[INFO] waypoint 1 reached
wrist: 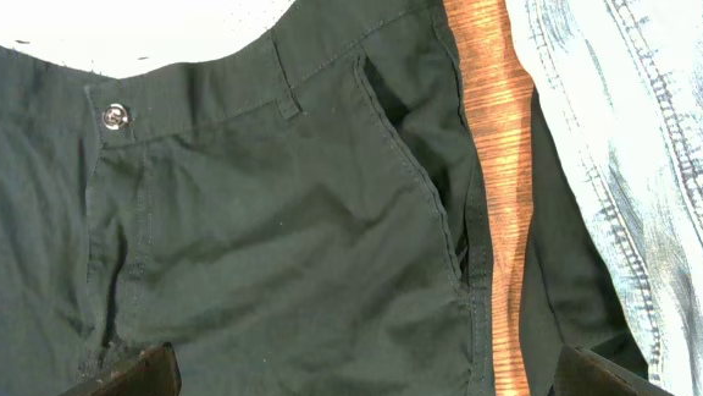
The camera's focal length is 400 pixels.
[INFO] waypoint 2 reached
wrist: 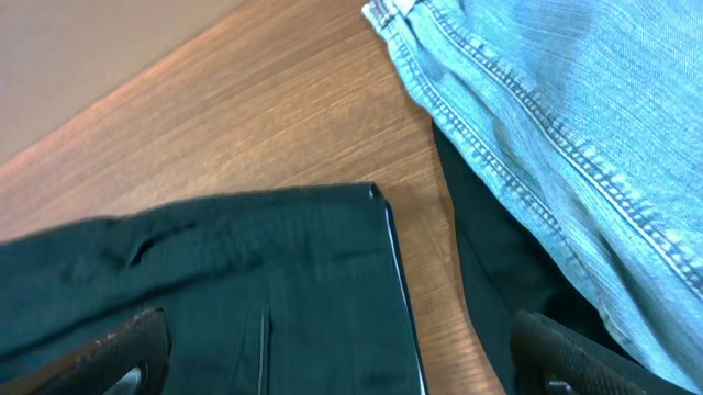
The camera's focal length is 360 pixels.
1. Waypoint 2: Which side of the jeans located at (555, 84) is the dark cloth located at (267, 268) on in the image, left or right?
left
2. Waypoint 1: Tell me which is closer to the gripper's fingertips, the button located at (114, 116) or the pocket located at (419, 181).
the pocket
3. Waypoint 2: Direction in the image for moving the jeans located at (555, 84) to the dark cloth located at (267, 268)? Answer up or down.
down
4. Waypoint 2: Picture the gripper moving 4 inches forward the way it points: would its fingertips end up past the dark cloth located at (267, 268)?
no
